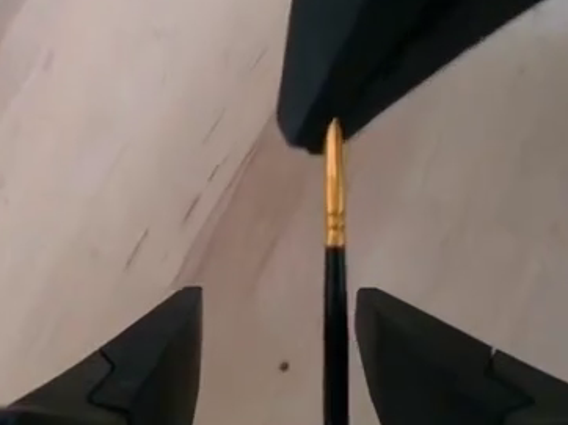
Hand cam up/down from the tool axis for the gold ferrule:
up
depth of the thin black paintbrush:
4 in
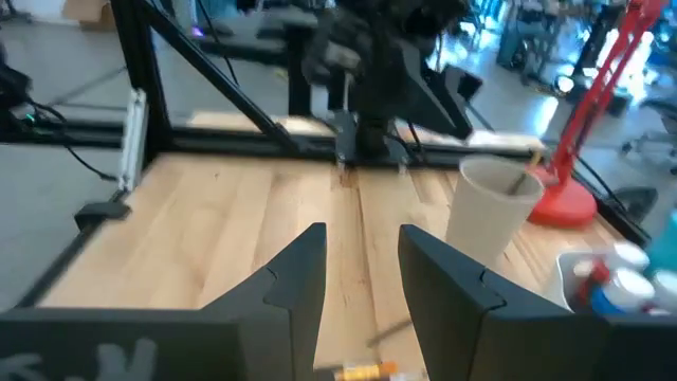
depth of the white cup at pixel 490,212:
14 in
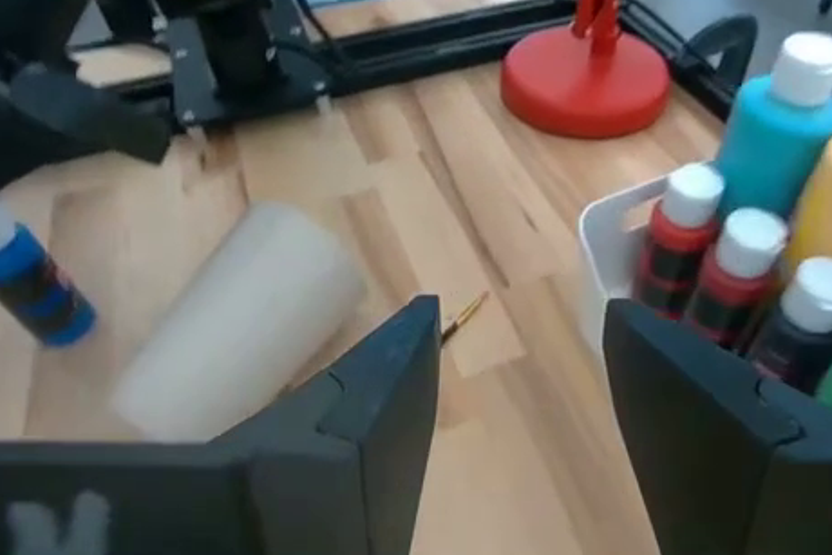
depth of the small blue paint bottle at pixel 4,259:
12 in
